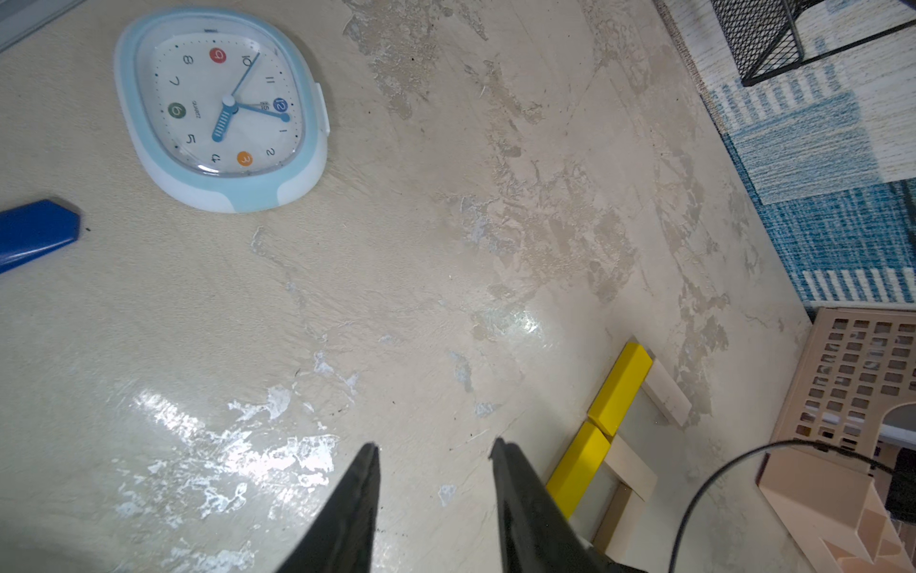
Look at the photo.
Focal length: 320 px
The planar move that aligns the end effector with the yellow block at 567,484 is 11.6 centimetres to the right and 21.3 centimetres down.
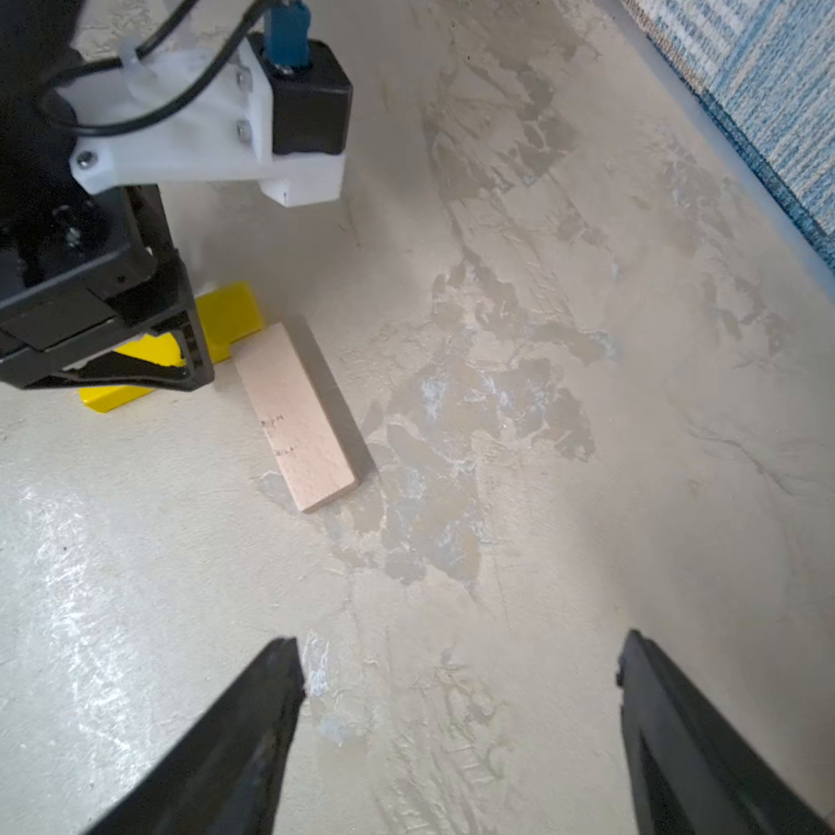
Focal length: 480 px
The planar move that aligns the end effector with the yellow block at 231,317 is 12.3 centimetres to the left and 1.6 centimetres up.
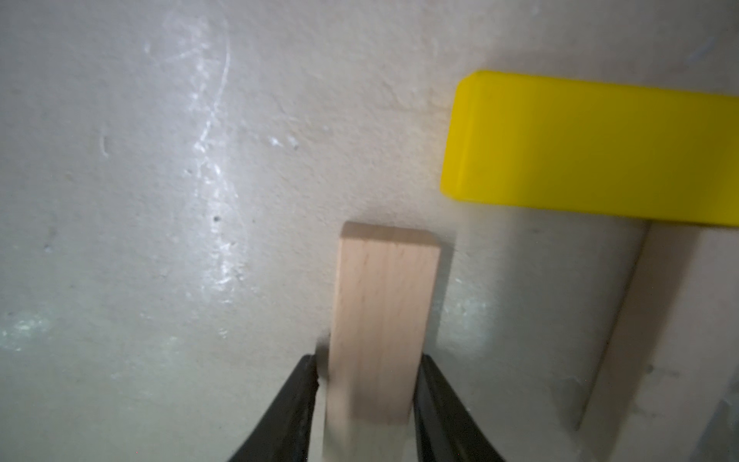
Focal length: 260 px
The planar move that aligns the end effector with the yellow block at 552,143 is 4.7 centimetres to the right and 7.6 centimetres up.
